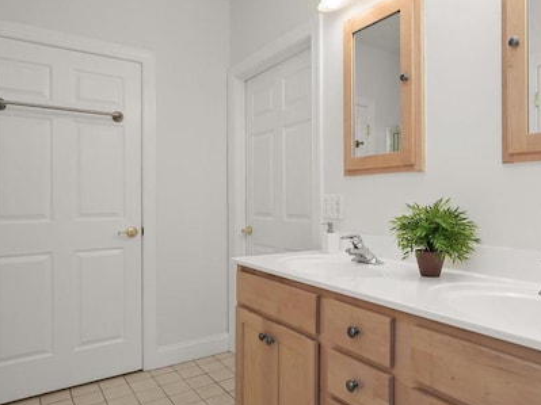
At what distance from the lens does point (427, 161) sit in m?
1.47

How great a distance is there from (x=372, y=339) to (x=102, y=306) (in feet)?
6.43

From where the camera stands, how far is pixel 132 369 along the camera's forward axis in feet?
8.39

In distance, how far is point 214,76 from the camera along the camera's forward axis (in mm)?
2828

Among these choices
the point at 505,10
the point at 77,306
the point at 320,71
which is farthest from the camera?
the point at 77,306

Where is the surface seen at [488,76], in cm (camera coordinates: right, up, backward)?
(73, 42, -124)

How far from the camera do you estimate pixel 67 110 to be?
231 centimetres

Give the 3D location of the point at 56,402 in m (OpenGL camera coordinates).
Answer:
(-1.17, -1.09, -2.22)

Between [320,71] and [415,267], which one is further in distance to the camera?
[320,71]

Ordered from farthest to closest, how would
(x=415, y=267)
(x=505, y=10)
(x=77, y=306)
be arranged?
(x=77, y=306) > (x=415, y=267) > (x=505, y=10)

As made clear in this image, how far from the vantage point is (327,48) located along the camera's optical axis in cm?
195

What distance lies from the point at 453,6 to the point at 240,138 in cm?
172

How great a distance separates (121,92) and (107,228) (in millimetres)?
864

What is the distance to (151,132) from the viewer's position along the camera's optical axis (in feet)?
8.48

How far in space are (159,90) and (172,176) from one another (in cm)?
59

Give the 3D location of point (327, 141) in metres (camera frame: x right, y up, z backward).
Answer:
(0.30, 0.32, -1.97)

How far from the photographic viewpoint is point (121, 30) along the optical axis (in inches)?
98.1

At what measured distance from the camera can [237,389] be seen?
1677mm

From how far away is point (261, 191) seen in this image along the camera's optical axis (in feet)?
8.63

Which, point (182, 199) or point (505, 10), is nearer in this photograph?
point (505, 10)

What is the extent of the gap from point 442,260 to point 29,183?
2181 millimetres

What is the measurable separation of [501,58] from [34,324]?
2.60m
